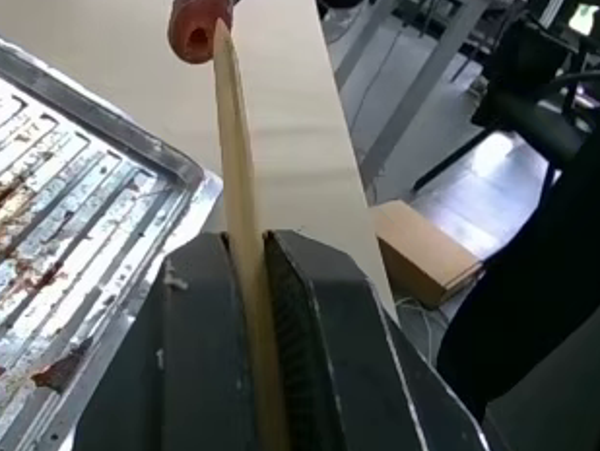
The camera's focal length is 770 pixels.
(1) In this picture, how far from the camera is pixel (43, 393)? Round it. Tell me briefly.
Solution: Pixel (43, 393) has a depth from the camera of 17 cm.
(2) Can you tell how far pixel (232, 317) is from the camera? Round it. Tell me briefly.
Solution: The distance from the camera to pixel (232, 317) is 7 cm.
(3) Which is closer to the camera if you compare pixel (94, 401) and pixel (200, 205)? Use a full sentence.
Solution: Of pixel (94, 401) and pixel (200, 205), nearest the camera position is pixel (94, 401).
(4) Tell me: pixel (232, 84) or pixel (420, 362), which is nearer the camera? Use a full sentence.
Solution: In this photo, of pixel (232, 84) and pixel (420, 362), the one closer to the camera is pixel (420, 362).
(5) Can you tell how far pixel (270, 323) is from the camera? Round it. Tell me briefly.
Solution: The camera's distance to pixel (270, 323) comes out to 8 cm.
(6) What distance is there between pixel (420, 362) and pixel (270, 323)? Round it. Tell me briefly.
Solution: Between pixel (420, 362) and pixel (270, 323), the distance is 2 cm.
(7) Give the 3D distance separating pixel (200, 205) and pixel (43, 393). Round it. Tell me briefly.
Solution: Straight-line distance, pixel (200, 205) to pixel (43, 393): 11 cm.
